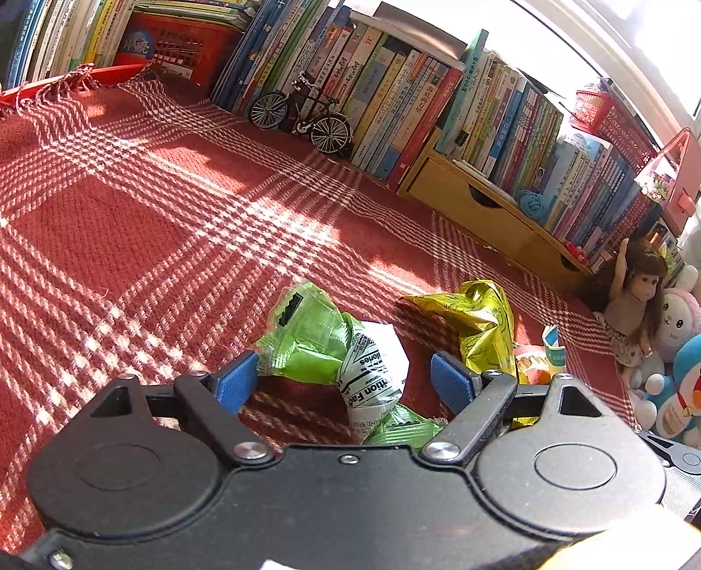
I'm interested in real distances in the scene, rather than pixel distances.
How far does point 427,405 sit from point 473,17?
2.376 ft

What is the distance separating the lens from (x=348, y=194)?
406 millimetres

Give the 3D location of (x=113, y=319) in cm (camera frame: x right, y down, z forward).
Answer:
(-12.2, 2.2, 13.7)

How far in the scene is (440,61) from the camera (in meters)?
0.438

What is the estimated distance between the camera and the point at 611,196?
0.499 m

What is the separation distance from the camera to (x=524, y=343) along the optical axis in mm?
338

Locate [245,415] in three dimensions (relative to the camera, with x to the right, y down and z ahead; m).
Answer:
(-0.050, 0.067, 0.142)

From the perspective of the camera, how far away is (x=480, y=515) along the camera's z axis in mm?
40

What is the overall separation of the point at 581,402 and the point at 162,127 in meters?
0.425

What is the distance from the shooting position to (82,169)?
0.197 m

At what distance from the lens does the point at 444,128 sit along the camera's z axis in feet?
1.662

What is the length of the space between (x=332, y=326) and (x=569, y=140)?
60.5cm

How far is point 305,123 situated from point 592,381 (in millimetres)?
607

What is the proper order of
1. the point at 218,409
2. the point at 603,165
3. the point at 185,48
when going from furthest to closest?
the point at 603,165, the point at 185,48, the point at 218,409

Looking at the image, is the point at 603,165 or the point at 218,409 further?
the point at 603,165

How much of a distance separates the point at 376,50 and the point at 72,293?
0.533 m

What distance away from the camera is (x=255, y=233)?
252mm

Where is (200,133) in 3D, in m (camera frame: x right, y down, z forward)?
(-0.181, -0.175, 0.343)

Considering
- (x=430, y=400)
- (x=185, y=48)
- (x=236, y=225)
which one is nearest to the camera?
(x=430, y=400)

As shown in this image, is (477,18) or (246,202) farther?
(477,18)

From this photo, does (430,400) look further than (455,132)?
No

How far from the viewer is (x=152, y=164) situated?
24.9cm

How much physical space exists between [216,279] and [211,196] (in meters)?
0.103
